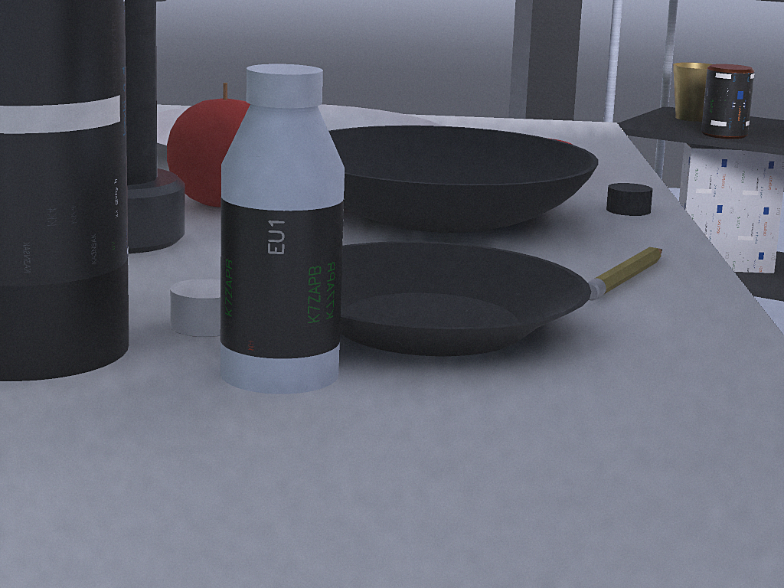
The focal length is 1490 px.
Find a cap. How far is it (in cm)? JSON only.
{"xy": [629, 199], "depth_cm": 92.6}
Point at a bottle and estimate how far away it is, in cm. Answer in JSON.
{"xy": [281, 238], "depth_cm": 57.9}
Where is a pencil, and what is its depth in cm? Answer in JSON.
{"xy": [623, 272], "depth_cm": 77.0}
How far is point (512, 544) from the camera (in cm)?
47.3
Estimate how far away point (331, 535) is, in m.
0.475
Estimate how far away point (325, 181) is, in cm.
58.1
